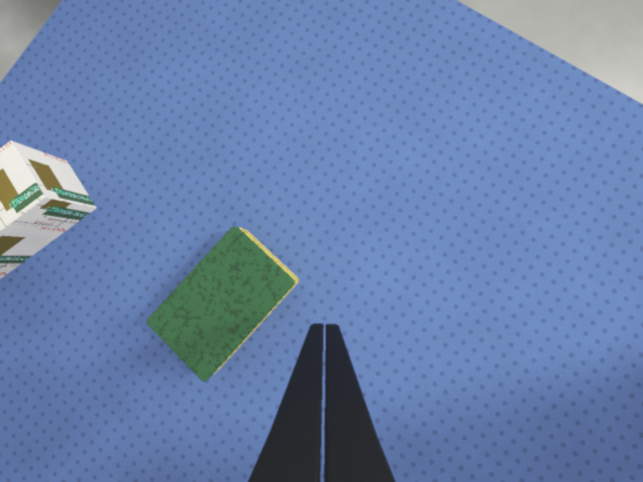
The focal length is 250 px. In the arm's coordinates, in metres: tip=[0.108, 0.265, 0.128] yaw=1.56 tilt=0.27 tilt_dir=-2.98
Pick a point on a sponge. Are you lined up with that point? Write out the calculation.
Sponge: at (222, 301)
Going straight down, the gripper lands at: (329, 302)
Gap right in the picture ≈ -0.078 m
Gap up in the picture ≈ 0.002 m
Picture right, in the arm's axes = (cos(yaw), sin(yaw)) = (cos(1.56), sin(1.56)) = (0.011, 1.000)
Picture up, in the arm's axes = (-sin(yaw), cos(yaw)) = (-1.000, 0.011)
Move = gap right × picture right + gap up × picture up = -0.078 × (0.011, 1.000) + 0.002 × (-1.000, 0.011) = (-0.003, -0.078) m
New position = tip + move = (0.108, 0.265) + (-0.003, -0.078) = (0.105, 0.187) m
Length of the move = √((-0.003)² + (-0.078)²) = 0.078 m
Lined up (within 0.02 m)? 0.078 ≥ 0.02, so no
